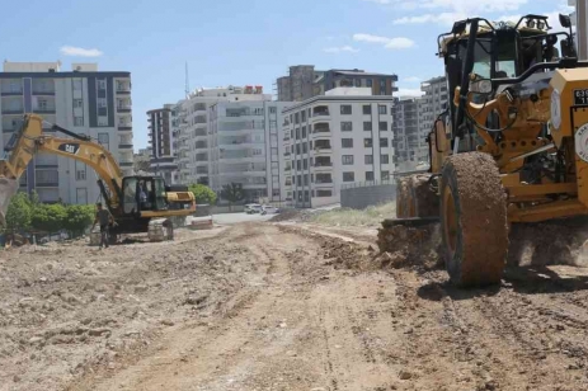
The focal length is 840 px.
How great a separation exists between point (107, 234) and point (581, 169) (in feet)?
82.4

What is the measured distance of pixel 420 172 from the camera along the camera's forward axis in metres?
14.8

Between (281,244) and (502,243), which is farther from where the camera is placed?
(281,244)

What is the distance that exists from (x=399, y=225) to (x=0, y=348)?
17.7ft

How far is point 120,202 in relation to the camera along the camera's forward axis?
107 ft

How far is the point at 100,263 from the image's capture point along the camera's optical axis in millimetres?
19204

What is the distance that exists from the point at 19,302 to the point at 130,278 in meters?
3.54

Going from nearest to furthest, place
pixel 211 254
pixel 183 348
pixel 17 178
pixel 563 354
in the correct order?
1. pixel 563 354
2. pixel 183 348
3. pixel 211 254
4. pixel 17 178

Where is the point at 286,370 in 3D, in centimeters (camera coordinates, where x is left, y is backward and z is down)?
(5, -609, 126)

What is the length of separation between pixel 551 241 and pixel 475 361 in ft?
17.5

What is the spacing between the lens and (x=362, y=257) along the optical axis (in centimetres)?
1310

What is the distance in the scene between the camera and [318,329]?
25.1 ft

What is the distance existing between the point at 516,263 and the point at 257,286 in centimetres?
352

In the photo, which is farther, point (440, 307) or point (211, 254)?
point (211, 254)

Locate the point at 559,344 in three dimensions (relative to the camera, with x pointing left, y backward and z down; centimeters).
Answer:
(-182, -568, 103)

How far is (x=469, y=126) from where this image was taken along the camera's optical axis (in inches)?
417

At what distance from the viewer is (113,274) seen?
52.4ft

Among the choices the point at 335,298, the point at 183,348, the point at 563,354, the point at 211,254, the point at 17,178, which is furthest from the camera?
the point at 17,178

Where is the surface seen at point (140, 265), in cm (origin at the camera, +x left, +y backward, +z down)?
(312, -1747, 144)

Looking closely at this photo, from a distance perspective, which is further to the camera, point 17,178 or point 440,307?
point 17,178

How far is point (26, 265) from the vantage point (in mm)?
18785

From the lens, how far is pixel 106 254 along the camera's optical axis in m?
22.9

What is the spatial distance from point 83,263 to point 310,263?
22.3 feet
